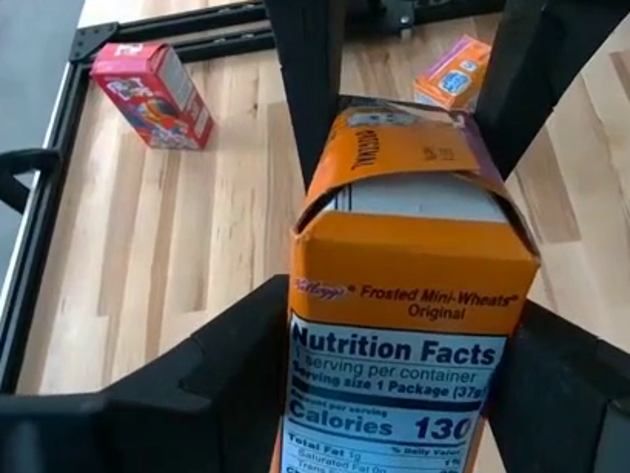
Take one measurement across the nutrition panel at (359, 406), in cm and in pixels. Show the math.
Physical size ≈ 3.4 cm
Edge pixels: (286, 399), (479, 420)
Size in the image = √((479 - 286)² + (420 - 399)²) = 194 px
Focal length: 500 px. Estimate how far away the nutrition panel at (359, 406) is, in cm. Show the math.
Depth = focal length · physical size / size in the image = 500 · 3.4 / 194 = 8.8 cm
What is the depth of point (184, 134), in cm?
55.0
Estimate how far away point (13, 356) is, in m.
0.475
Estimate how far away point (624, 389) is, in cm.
6.0
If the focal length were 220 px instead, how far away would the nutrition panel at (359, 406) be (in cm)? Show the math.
Depth = focal length · physical size / size in the image = 220 · 3.4 / 194 = 3.9 cm
